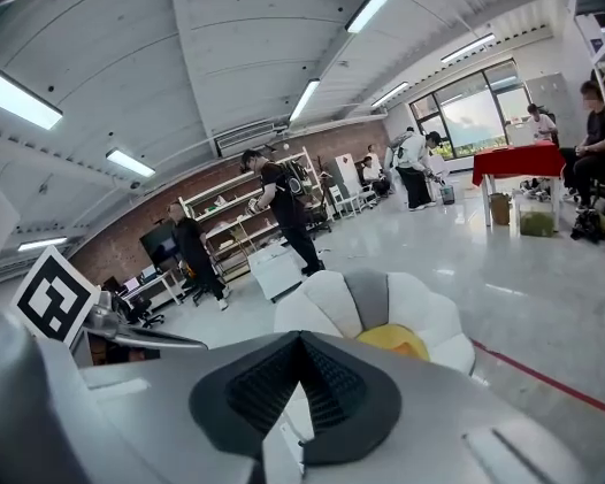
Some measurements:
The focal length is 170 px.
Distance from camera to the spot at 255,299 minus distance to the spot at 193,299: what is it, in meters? approx. -0.78m
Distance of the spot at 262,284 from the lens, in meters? approx. 1.91m
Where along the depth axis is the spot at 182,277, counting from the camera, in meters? approx. 3.59m
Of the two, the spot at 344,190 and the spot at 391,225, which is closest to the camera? the spot at 391,225
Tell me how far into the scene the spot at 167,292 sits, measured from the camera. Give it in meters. approx. 3.41m
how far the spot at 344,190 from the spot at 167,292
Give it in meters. approx. 5.10m
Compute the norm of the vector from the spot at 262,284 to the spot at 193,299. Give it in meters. approx. 2.01m
